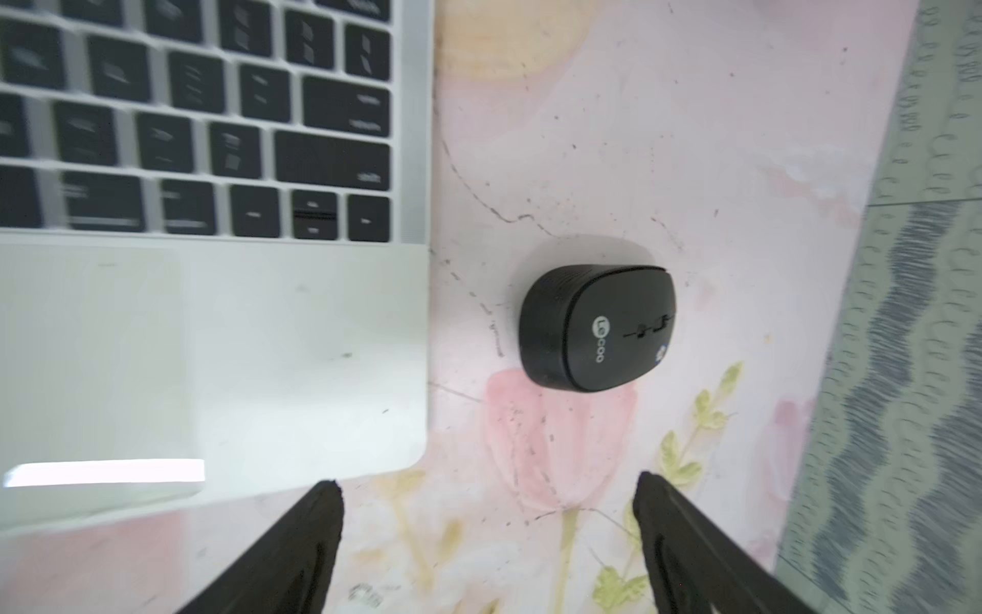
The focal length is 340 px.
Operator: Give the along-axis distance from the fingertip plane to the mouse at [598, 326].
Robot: 0.077 m.
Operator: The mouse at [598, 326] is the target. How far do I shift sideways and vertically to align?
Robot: 0.051 m to the right / 0.006 m up.
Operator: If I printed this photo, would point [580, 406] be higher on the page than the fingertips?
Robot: Yes.
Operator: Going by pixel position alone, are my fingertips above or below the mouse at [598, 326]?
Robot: Below.
